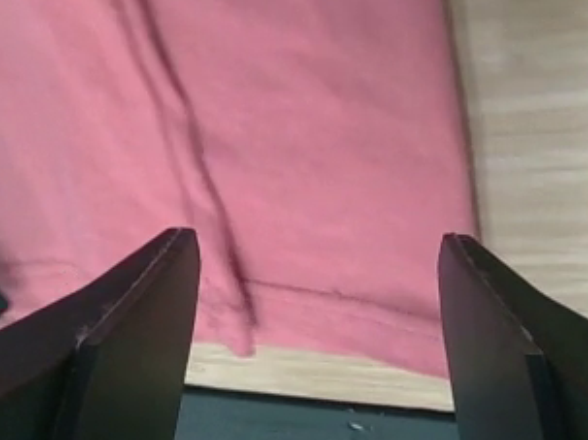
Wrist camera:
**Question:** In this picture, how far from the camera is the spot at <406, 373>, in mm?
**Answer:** 274 millimetres.

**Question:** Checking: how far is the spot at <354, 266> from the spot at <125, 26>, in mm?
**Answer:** 103 millimetres.

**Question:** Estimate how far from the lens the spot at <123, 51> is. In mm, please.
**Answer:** 233 millimetres.

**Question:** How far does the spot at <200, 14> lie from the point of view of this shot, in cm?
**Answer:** 21.2 centimetres.

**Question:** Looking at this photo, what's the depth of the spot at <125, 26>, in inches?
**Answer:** 8.9 inches.

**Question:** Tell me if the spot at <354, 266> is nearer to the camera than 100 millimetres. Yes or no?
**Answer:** No.

